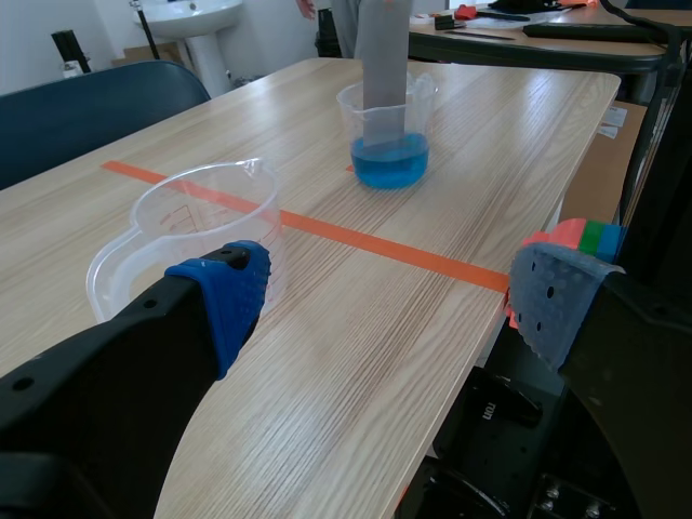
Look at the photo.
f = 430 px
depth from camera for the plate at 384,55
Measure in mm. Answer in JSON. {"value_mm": 364}
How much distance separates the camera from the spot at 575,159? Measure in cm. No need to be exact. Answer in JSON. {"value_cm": 44}
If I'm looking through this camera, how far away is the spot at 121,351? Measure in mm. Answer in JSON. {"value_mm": 74}
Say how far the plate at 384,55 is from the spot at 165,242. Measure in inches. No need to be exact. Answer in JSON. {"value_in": 10}
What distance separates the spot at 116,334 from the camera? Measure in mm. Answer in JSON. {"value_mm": 74}
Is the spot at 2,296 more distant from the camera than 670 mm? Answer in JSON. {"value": false}
